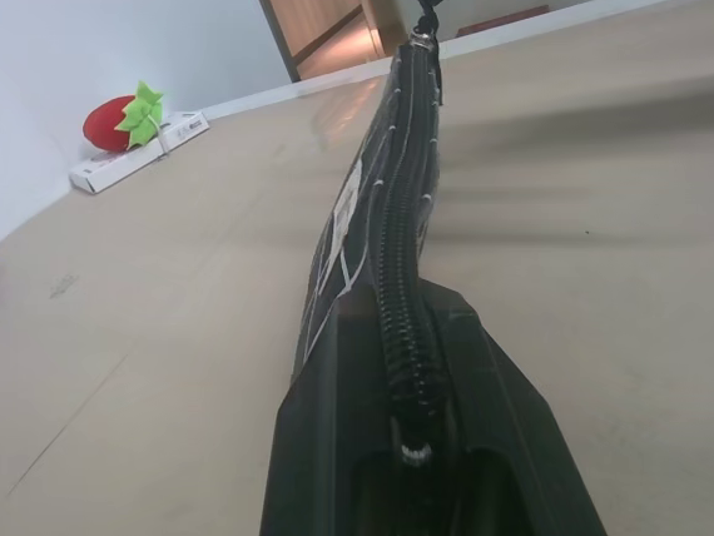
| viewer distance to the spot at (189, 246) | 0.39 metres |
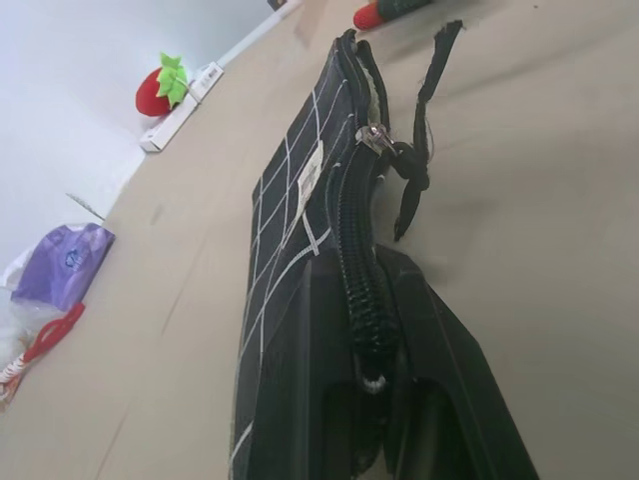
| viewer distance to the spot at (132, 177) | 0.72 metres |
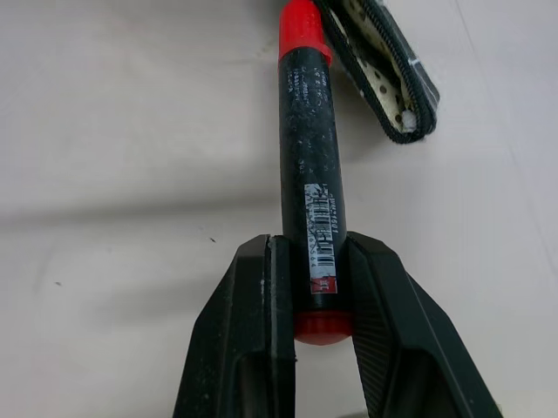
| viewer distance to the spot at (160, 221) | 0.15 metres |
